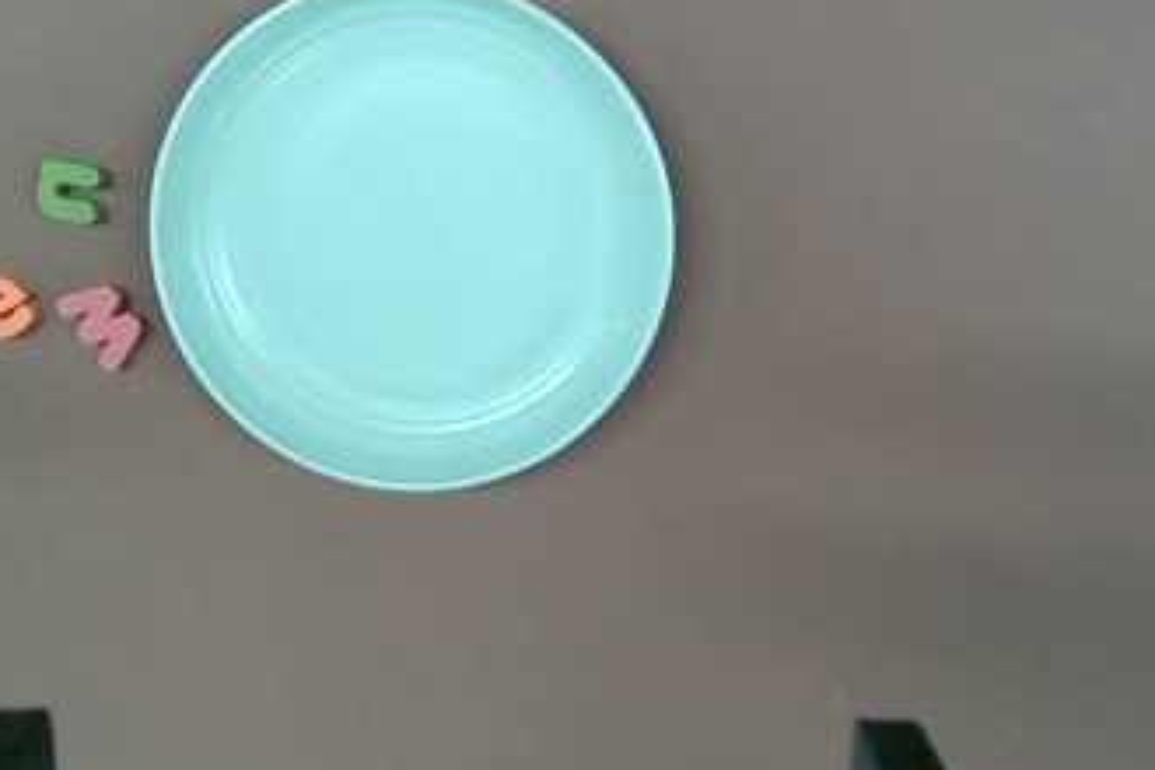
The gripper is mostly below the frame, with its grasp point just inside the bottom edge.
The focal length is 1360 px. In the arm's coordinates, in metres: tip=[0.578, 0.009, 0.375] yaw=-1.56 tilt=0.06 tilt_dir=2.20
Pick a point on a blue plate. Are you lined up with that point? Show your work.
Blue plate: pixel (411, 201)
Where the gripper would land: (561, 269)
Error right in the picture ~ -0.058 m
Error up in the picture ~ 0.027 m
Picture right, in the arm's axes = (cos(yaw), sin(yaw)) = (cos(-1.56), sin(-1.56)) = (0.011, -1.000)
Picture up, in the arm's axes = (-sin(yaw), cos(yaw)) = (1.000, 0.011)
Move = error right * picture right + error up * picture up = -0.058 * (0.011, -1.000) + 0.027 * (1.000, 0.011) = (0.026, 0.058) m
Target = tip + move = (0.578, 0.009) + (0.026, 0.058) = (0.604, 0.067) m
Length of the move = sqrt(0.026**2 + 0.058**2) = 0.064 m
Lined up (within 0.02 m)? 0.064 >= 0.02, so no
